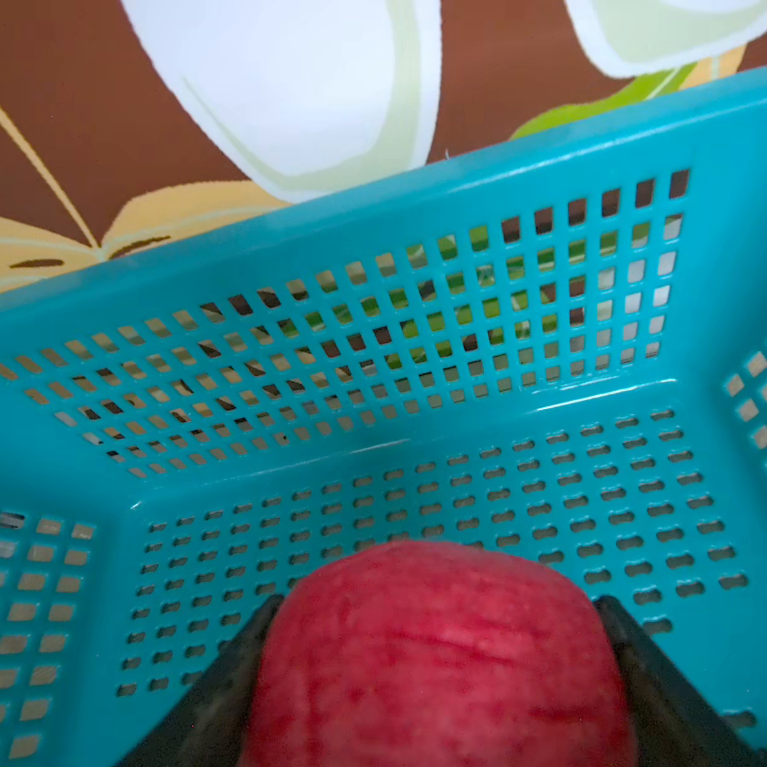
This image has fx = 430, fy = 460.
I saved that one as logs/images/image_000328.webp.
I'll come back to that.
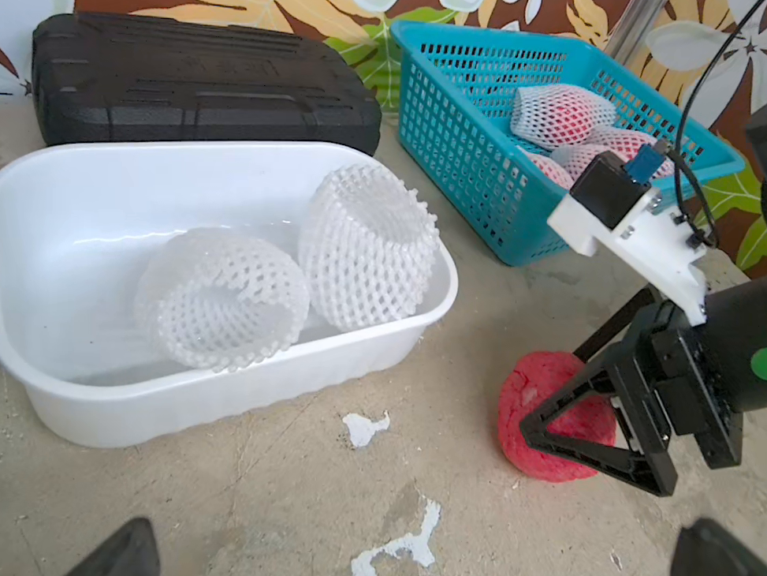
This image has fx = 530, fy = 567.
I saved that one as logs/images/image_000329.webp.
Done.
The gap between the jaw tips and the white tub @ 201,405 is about twenty centimetres.
